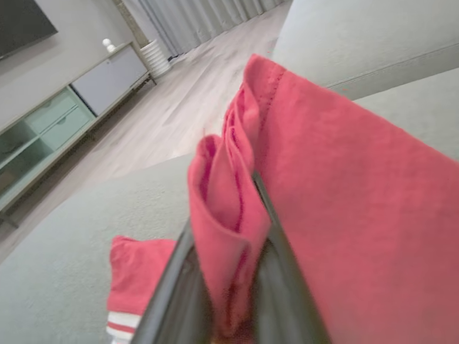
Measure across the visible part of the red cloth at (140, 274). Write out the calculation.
Actual size ≈ 5.1 cm
Edges: (137, 314), (143, 241)
Size in pixels = √((143 − 137)² + (314 − 241)²) = 73 px
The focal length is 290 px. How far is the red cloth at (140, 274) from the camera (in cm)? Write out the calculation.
Depth = focal length × actual size ÷ size in pixels = 290 × 5.1 ÷ 73 = 20.3 cm
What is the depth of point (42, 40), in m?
2.347
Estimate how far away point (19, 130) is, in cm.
186.1
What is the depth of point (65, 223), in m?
0.452
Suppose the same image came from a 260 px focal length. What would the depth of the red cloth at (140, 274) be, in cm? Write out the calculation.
Depth = focal length × actual size ÷ size in pixels = 260 × 5.1 ÷ 73 = 18.2 cm
